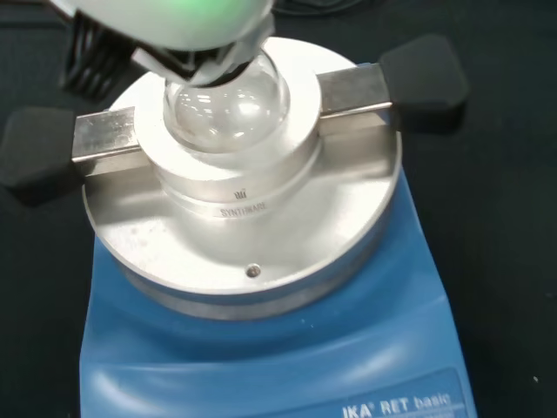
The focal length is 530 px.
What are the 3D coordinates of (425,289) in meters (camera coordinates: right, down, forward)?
(0.062, 0.034, 0.228)

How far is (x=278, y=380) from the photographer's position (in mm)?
220

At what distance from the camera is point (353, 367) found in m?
0.22

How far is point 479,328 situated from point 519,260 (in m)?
0.05

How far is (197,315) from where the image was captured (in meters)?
0.23

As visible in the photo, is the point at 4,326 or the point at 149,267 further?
the point at 4,326

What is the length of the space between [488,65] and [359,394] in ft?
0.85

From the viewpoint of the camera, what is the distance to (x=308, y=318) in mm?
227

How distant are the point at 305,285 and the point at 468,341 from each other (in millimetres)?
114

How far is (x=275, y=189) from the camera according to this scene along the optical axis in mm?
207

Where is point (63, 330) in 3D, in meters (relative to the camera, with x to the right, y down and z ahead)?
(-0.121, 0.068, 0.300)

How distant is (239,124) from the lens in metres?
0.19

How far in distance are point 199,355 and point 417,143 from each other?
0.20 m

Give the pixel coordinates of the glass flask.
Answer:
(226, 104)

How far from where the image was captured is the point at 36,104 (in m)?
0.39

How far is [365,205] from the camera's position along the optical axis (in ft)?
0.71

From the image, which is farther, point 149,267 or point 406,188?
point 406,188

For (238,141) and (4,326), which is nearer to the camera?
(238,141)
